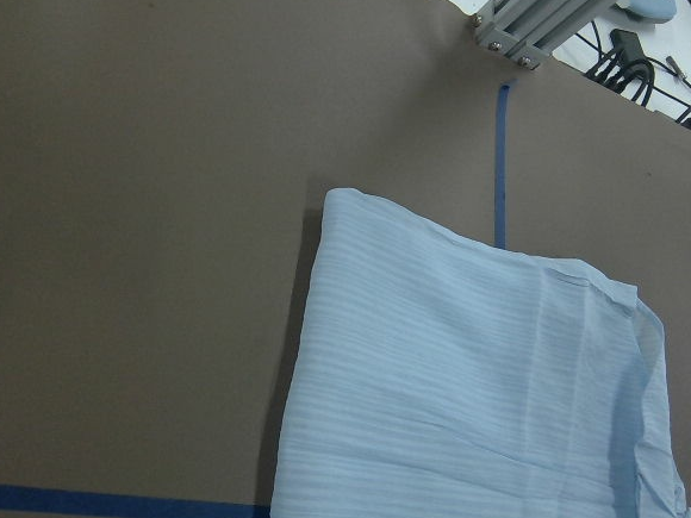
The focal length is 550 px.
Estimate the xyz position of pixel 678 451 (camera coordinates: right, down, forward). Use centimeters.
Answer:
(26.7, 15.5, 44.2)

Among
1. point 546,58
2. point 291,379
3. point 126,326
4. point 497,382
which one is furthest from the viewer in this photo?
point 546,58

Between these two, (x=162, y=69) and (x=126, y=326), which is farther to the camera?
(x=162, y=69)

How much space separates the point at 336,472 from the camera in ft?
1.022

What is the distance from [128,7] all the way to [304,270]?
0.193m

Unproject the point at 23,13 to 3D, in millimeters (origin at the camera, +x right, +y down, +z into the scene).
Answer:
(-180, -137, 307)

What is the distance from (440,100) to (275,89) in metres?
0.137

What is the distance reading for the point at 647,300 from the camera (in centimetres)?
47.7

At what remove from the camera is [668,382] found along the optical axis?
46.0cm

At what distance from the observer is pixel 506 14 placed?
1.434 ft

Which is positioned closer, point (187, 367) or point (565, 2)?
point (187, 367)

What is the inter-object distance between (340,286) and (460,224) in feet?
0.378

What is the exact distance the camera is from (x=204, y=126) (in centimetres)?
33.7

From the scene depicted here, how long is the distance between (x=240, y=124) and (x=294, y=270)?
0.325 ft

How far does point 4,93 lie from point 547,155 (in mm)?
395

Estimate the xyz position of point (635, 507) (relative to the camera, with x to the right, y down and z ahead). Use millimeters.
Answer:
(210, 181, 401)

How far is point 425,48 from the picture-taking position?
0.442 metres

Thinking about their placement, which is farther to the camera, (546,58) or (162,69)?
(546,58)

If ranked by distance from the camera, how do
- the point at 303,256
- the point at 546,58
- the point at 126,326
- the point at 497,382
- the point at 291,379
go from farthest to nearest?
the point at 546,58, the point at 497,382, the point at 303,256, the point at 291,379, the point at 126,326

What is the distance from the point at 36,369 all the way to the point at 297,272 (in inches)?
5.73

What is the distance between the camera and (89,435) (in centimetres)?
26.4

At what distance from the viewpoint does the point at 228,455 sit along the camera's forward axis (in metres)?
0.290

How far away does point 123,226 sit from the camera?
11.75 inches
